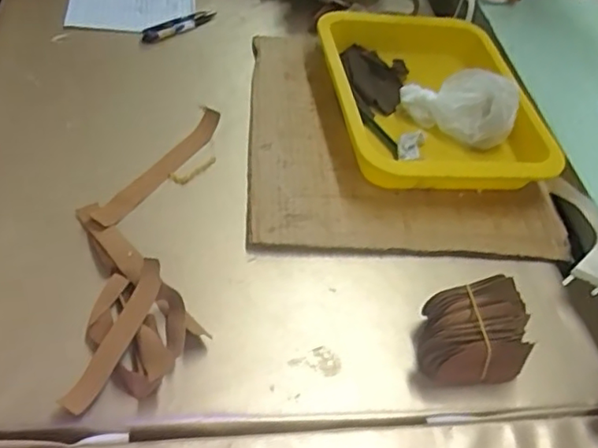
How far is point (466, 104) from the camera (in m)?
0.55
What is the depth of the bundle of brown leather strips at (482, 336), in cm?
41.9
